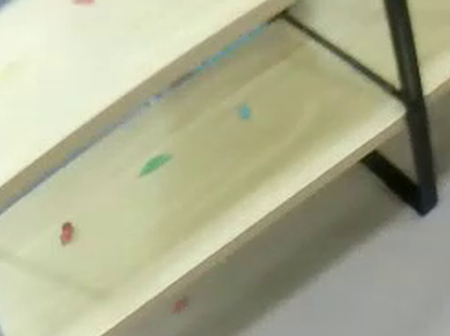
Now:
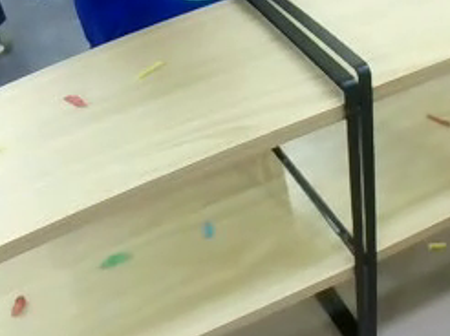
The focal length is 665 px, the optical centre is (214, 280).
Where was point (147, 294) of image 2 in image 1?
[197, 189]
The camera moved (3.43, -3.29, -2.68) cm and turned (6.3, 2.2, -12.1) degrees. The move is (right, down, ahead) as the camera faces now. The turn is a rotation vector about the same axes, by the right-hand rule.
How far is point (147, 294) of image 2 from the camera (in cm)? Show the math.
In image 1: (197, 189)
Lens distortion: small
With the camera's turn undone = (197, 189) rotated by (-6.3, -2.2, 12.1) degrees = (184, 258)
Parallax in x = 184 - 147 = 37 px
Pixels from centre = 184 - 214 = -30 px
Depth = (focal length × move right - pixels from centre × move ahead) / parallax = (665 × 3.43 - (-30) × (-2.68)) / 37 = (2280.95 - 80.4) / 37 = 2200.55 / 37 = 59.5 cm
